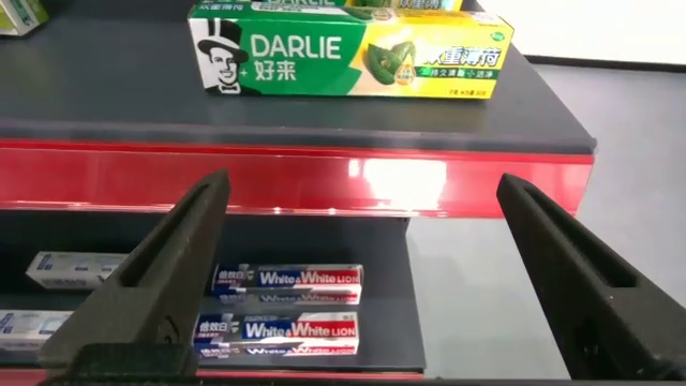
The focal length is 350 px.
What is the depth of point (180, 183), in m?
0.205
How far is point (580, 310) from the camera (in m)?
0.082
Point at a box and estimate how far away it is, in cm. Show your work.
Pixel: (274, 48)
Endpoints: (194, 46), (504, 60)
Apparent size = √((504 − 194)² + (60 − 46)²) = 310 px
True size ≈ 19.3 cm
Depth = focal length × true size / apparent size = 350 × 19.3 / 310 = 21.8 cm
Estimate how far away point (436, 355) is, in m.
1.019
